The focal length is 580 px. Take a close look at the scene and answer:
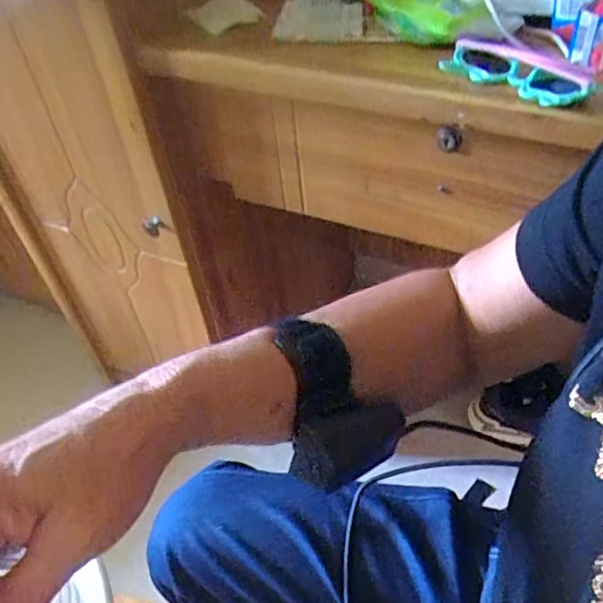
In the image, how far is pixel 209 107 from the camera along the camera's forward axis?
0.612 m

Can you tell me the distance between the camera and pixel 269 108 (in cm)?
58.1

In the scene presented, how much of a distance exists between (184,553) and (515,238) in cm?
35.9

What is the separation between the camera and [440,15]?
52.9 centimetres

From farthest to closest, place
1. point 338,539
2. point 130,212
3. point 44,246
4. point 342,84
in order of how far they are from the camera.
1. point 44,246
2. point 130,212
3. point 342,84
4. point 338,539

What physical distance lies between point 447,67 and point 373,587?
16.73 inches

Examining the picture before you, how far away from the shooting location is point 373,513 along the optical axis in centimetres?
46.5

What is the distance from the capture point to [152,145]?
65.1cm

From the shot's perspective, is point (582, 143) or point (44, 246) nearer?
point (582, 143)

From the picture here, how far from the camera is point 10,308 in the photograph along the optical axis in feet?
4.656

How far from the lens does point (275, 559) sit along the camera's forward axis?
45.8 cm

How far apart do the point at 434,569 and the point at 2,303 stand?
1.262 metres

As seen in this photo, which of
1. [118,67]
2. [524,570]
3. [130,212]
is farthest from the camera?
[130,212]

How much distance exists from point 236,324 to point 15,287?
647mm

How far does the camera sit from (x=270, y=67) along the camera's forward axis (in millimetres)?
536

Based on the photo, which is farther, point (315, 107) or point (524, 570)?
point (315, 107)

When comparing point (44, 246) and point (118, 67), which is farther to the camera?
point (44, 246)

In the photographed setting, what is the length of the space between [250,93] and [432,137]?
179 millimetres

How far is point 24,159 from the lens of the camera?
0.766m

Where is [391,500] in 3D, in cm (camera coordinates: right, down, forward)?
(7.6, 16.6, 47.3)

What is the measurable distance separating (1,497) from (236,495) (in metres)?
0.283

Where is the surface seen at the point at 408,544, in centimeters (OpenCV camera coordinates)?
(8.6, 19.5, 45.0)

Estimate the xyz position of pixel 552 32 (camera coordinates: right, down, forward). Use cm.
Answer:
(22.6, -24.0, 53.3)
